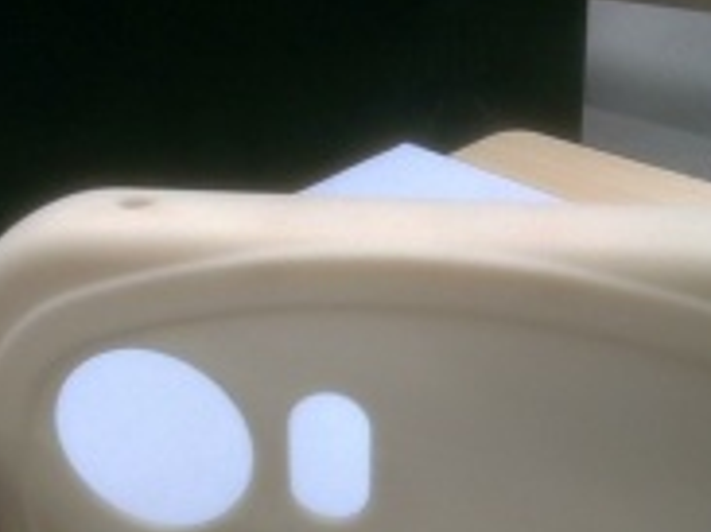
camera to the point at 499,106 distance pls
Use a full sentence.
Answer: Seen from the camera, the point at 499,106 lies at a depth of 1.52 m.
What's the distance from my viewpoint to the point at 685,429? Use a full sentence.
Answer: The point at 685,429 sits 0.07 m from the camera.
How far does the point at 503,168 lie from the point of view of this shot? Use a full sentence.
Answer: In this image, the depth of the point at 503,168 is roughly 0.58 m.
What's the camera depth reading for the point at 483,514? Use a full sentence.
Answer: In camera coordinates, the point at 483,514 has a depth of 0.07 m.
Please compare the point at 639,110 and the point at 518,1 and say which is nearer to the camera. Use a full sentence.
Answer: Comparing the point at 639,110 with the point at 518,1, the nearer to the camera is the point at 518,1.
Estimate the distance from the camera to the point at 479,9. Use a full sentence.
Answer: Judging by eye, the point at 479,9 is 1.44 m from the camera.
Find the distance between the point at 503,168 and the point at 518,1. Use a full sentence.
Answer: From the point at 503,168 to the point at 518,1 it is 0.91 m.
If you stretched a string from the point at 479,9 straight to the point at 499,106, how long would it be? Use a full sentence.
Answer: The actual distance between the point at 479,9 and the point at 499,106 is close to 0.17 m.
